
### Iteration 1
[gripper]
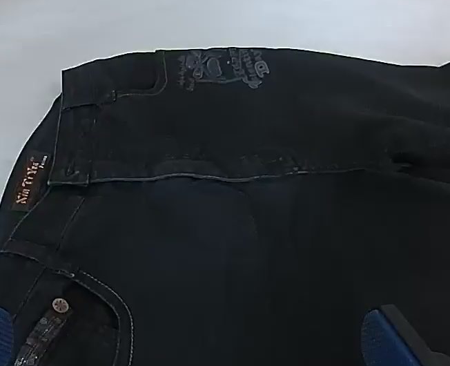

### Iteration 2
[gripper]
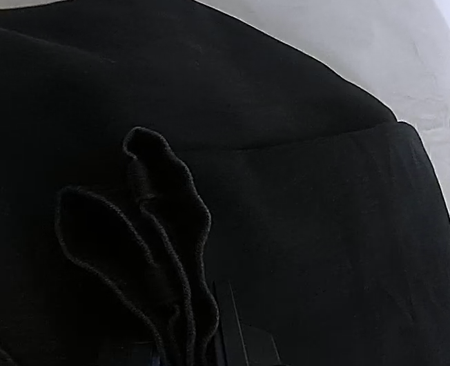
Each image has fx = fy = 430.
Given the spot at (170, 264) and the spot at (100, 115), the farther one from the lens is the spot at (100, 115).
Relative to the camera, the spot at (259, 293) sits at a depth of 16.5 centimeters.
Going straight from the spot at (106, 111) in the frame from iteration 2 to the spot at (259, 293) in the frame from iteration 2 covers 9.0 centimeters.
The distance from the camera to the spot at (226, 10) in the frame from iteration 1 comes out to 70.0 centimeters.
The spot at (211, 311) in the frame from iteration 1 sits 29.1 centimeters from the camera.
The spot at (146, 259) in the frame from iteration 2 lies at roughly 11.7 centimeters from the camera.
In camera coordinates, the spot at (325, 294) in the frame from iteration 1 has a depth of 30.3 centimeters.
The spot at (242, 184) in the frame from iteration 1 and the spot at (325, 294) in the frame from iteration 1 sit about 12.6 centimeters from each other.
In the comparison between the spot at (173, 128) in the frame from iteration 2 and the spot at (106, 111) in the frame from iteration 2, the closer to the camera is the spot at (106, 111) in the frame from iteration 2.
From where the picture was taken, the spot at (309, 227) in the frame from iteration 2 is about 19.2 centimeters away.
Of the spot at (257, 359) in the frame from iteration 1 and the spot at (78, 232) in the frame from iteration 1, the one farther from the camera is the spot at (78, 232) in the frame from iteration 1.
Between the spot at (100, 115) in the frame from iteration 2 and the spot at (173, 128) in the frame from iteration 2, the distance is 3.3 centimeters.
